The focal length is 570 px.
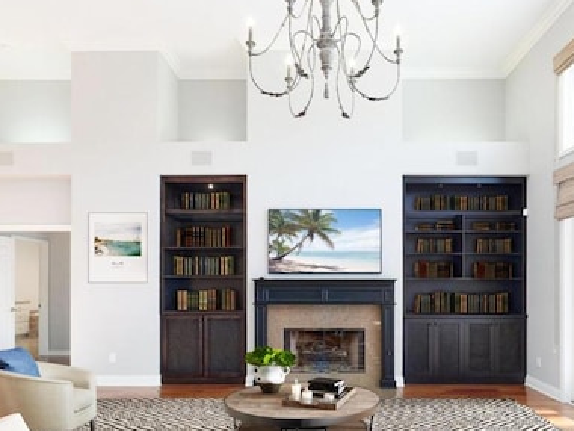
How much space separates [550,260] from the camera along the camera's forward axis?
6.18 metres

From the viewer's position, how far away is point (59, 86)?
822 cm

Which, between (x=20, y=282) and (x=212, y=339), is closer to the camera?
(x=212, y=339)

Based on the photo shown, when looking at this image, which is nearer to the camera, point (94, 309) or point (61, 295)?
point (94, 309)

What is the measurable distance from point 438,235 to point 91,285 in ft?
14.4

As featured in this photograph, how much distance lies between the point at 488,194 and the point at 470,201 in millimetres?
308

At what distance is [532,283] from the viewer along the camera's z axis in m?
6.73

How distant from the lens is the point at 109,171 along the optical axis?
278 inches

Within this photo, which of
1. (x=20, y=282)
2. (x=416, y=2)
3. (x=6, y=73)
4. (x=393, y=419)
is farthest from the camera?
(x=20, y=282)

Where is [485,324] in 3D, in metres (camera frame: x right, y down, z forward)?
(2.46, 1.34, 6.93)

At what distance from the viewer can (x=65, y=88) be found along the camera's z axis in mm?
8224

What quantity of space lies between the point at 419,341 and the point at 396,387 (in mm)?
690

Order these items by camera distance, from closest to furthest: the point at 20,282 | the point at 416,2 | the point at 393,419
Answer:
1. the point at 393,419
2. the point at 416,2
3. the point at 20,282

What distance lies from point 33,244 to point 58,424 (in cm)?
644

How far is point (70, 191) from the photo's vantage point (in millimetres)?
7398

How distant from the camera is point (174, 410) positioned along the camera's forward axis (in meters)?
5.56

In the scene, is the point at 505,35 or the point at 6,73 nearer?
the point at 505,35

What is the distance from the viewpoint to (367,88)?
696 centimetres

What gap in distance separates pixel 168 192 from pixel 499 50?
4.56 metres

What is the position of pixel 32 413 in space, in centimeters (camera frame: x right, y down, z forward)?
(-188, 146, 429)

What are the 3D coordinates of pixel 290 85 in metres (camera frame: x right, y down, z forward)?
(0.03, -0.90, 3.99)

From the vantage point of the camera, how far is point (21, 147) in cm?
717

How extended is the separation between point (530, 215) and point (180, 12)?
4698mm
